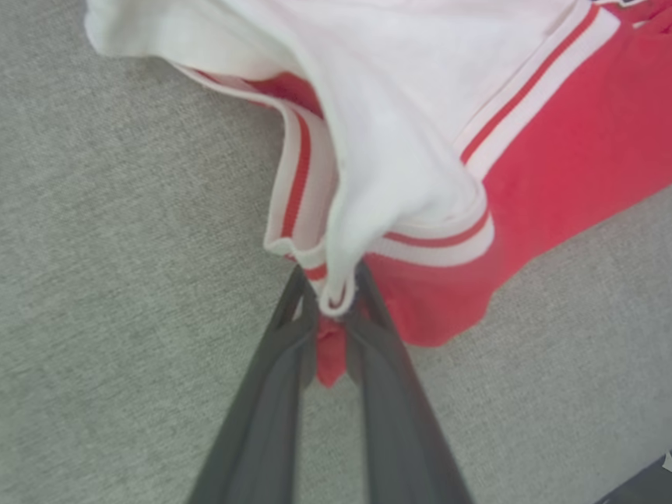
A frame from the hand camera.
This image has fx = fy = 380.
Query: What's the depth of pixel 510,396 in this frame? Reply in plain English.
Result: From where the picture was taken, pixel 510,396 is about 15.3 centimetres away.
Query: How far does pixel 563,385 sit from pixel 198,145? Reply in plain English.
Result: Pixel 563,385 lies at a distance from pixel 198,145 of about 17.1 centimetres.
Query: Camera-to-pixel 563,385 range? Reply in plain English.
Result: Pixel 563,385 sits 15.7 centimetres from the camera.
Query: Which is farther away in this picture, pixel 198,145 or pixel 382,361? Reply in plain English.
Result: Comparing pixel 198,145 with pixel 382,361, the object at greater depth is pixel 198,145.
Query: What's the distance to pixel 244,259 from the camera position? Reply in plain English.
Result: The depth of pixel 244,259 is 13.2 centimetres.
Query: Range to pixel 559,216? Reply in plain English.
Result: Pixel 559,216 lies at roughly 14.2 centimetres from the camera.
